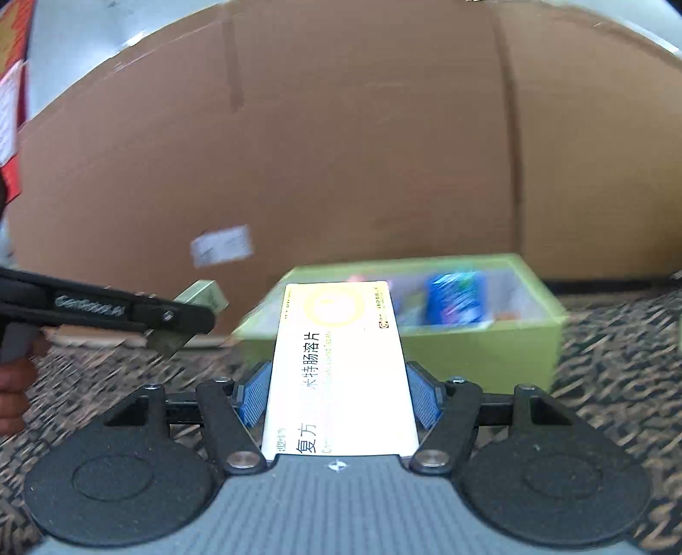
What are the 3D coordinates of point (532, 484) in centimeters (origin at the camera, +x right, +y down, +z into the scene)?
(3.5, 3.7, 4.1)

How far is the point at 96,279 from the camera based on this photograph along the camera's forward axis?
18.74 inches

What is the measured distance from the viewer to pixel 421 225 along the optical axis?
401mm

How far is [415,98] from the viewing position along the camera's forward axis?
0.342m

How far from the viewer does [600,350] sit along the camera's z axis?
0.273 m

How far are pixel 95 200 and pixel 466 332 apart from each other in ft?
1.909

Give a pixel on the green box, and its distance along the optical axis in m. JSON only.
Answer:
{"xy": [483, 346], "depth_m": 0.238}

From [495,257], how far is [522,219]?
0.278ft

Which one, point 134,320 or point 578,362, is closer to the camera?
point 134,320

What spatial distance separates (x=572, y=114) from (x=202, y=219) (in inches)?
21.46

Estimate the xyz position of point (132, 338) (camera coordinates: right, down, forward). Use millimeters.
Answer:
(-366, 104, 470)

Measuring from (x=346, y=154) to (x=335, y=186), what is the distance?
0.043m

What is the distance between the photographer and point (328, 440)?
0.285 feet

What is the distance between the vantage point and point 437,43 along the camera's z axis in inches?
12.20

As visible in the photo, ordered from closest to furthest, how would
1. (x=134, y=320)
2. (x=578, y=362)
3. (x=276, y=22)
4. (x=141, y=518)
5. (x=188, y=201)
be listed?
(x=141, y=518) < (x=134, y=320) < (x=578, y=362) < (x=276, y=22) < (x=188, y=201)

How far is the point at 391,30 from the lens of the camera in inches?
12.17

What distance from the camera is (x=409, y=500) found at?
0.144 feet

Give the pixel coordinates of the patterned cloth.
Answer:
(621, 341)

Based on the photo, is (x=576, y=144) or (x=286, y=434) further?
(x=576, y=144)
